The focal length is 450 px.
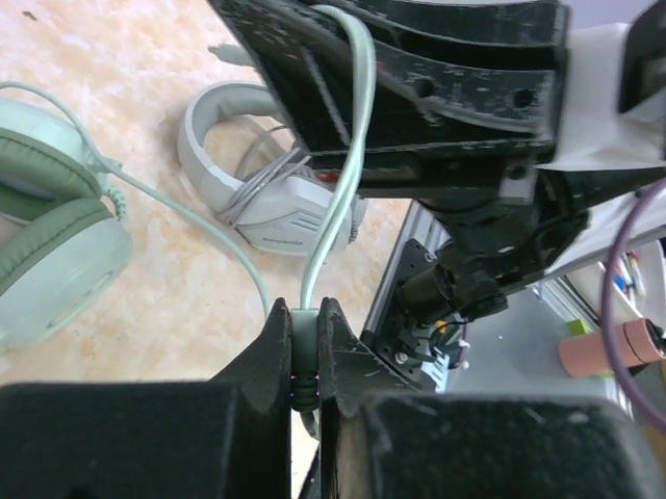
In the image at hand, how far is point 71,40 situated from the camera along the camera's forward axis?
0.41 m

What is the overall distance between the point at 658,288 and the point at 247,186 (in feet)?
3.51

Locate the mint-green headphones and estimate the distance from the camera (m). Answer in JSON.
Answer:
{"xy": [33, 224], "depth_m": 0.238}

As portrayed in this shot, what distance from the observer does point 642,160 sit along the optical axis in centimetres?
16.3

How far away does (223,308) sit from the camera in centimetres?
40.1

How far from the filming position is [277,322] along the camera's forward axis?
120 millimetres

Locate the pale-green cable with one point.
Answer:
(335, 208)

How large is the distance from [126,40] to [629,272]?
1112 millimetres

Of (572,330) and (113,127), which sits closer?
(113,127)

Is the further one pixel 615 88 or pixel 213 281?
pixel 213 281

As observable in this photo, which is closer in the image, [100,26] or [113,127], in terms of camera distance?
[113,127]

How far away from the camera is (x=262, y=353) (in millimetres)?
99

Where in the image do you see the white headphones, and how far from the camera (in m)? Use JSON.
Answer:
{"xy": [278, 203], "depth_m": 0.389}

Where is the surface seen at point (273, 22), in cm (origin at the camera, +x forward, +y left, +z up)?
(15.3, 2.1, 7.8)

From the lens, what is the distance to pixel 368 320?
1.694ft

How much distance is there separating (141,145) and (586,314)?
883 millimetres

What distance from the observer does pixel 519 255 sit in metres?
0.30

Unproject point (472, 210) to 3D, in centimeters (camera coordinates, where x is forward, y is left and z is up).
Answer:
(23.0, -7.0, 2.0)

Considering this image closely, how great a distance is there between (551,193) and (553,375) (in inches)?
23.01

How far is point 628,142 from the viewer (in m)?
0.16
